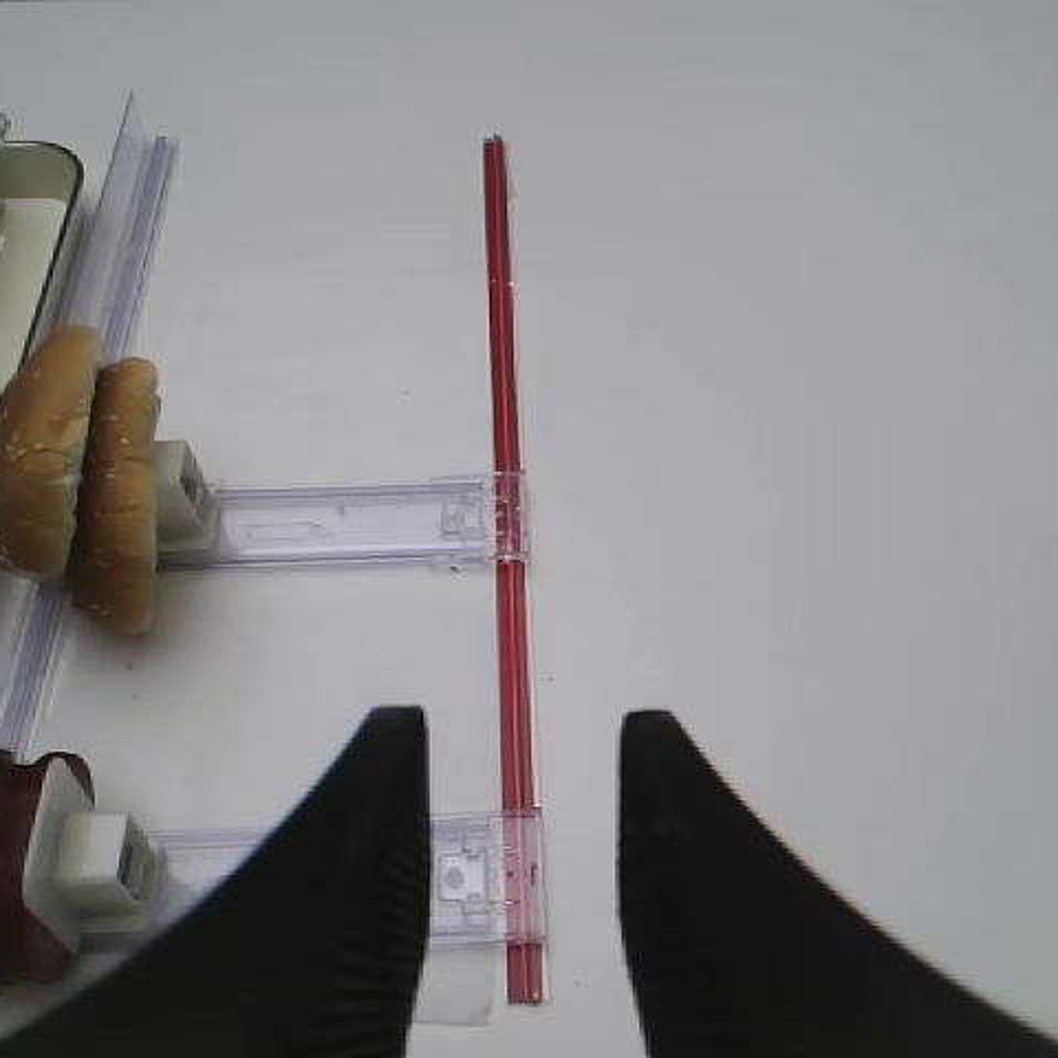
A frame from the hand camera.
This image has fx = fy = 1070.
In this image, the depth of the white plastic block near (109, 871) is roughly 286 millimeters.
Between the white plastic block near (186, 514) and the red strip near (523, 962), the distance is 185 millimeters.
